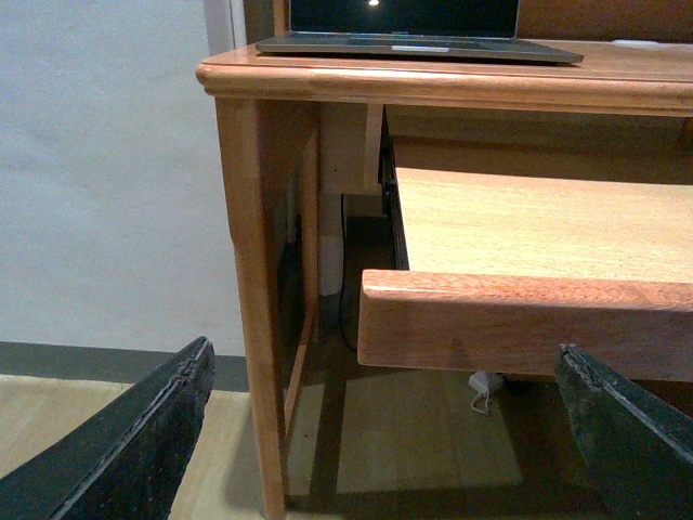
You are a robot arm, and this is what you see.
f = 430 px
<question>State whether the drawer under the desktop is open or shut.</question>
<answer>The drawer is pulled open.</answer>
<question>depth of pixel column 573, row 260
Round it.</question>
<answer>approx. 25 centimetres</answer>
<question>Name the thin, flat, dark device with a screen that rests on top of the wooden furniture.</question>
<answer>A laptop</answer>
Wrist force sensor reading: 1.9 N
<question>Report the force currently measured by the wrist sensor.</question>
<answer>1.9 N</answer>
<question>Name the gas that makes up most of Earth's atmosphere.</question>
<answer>Nitrogen</answer>
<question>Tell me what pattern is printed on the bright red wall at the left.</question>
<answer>The wall at the left isn't bright red; it is plain and whitish.</answer>
<question>Which is farther out, pixel column 143, row 78 or pixel column 25, row 202?</question>
<answer>pixel column 25, row 202</answer>
<question>Say the depth of the spot at column 255, row 304. Round it.</question>
<answer>approx. 48 centimetres</answer>
